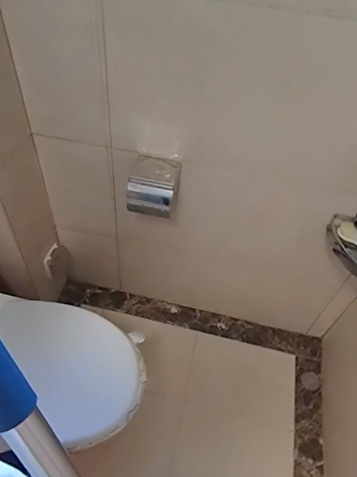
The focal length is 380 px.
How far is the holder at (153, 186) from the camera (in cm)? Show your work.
Opposite edges: (157, 156), (148, 215)
Actual span ≈ 16.4 cm
Span in the image = √((157 − 148)² + (215 − 156)²) = 60 px
Depth = focal length × actual span / span in the image = 380 × 16.4 / 60 = 103.9 cm
